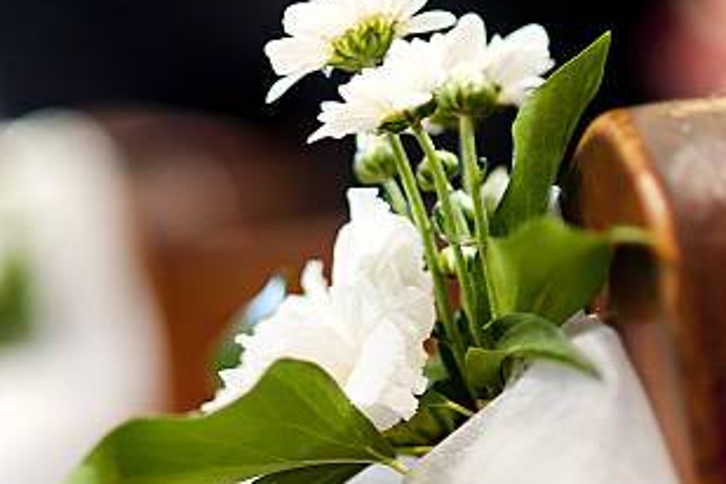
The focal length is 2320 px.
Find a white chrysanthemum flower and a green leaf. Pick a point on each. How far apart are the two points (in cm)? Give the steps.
White chrysanthemum flower: pixel (353, 318), depth: about 70.2 cm
Green leaf: pixel (224, 447), depth: about 68.8 cm
Offset in the image plane: about 5.5 cm
Depth offset = 70.2 - 68.8 = 1.4 cm
Straight-line distance = sqrt(offset in the image plane^2 + depth offset^2) = sqrt(5.5^2 + 1.4^2) = 5.7 cm
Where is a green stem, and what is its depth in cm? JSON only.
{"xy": [433, 264], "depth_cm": 71.2}
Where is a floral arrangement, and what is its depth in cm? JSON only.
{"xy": [379, 301], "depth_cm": 69.7}
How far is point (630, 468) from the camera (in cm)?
64.2
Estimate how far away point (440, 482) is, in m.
0.691
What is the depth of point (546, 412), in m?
0.671
